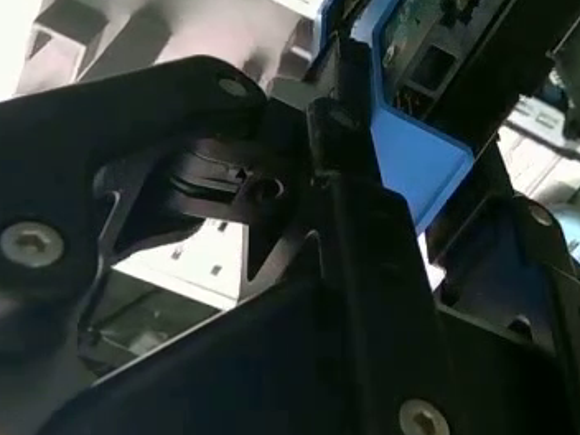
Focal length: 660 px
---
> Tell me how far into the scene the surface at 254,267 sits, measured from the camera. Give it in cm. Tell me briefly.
Maybe 11 cm.
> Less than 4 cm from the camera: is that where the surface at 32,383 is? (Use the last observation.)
Nope.
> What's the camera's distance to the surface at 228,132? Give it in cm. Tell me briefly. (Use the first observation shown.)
Estimated at 11 cm.
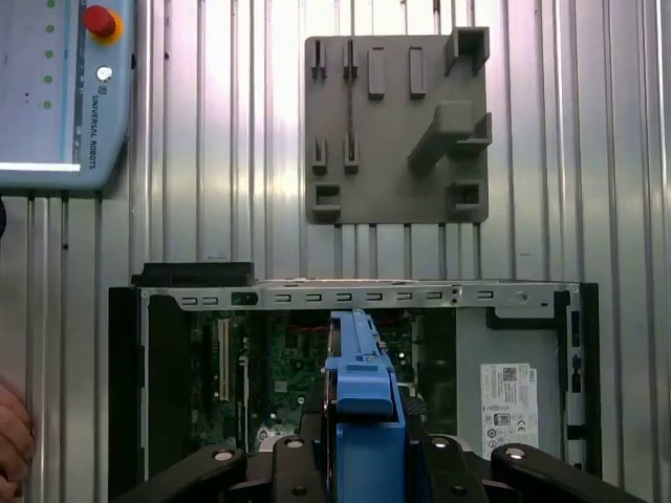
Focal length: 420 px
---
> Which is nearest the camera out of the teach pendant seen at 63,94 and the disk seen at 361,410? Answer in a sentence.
That would be the disk.
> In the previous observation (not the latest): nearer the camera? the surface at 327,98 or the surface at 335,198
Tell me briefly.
The surface at 335,198, I think.
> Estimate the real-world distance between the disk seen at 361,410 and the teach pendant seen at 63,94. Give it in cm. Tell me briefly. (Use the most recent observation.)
Around 50 cm, point to point.
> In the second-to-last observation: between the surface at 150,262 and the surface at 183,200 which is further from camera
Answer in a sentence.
The farther one is the surface at 150,262.
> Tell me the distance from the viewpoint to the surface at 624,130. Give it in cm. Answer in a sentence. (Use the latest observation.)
That's 48 cm.
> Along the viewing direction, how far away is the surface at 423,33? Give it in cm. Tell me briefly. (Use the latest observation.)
About 49 cm from the camera.
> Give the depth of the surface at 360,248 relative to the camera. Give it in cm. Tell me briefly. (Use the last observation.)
Roughly 48 cm from the viewpoint.
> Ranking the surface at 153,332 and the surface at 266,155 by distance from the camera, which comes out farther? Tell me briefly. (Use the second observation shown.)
the surface at 266,155
